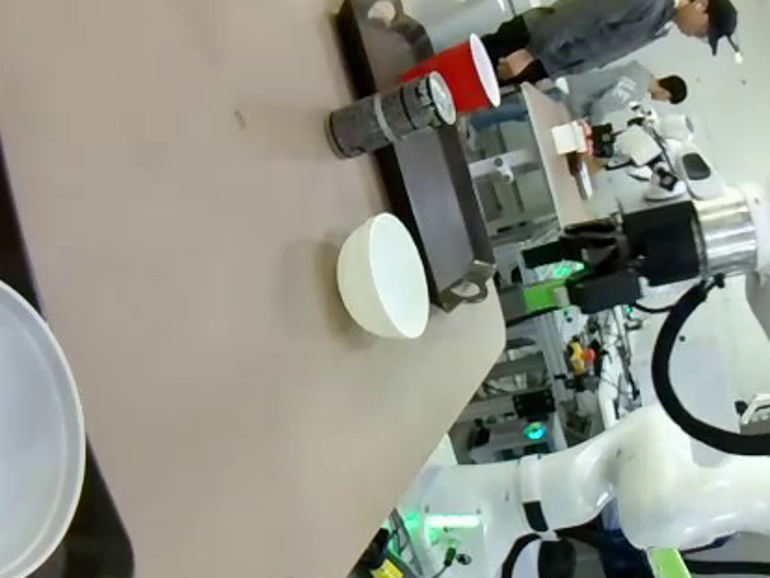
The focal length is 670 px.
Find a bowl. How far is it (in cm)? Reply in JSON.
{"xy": [378, 272], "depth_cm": 57.2}
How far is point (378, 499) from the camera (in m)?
0.606
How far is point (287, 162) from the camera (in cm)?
57.5
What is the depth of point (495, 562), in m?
1.005
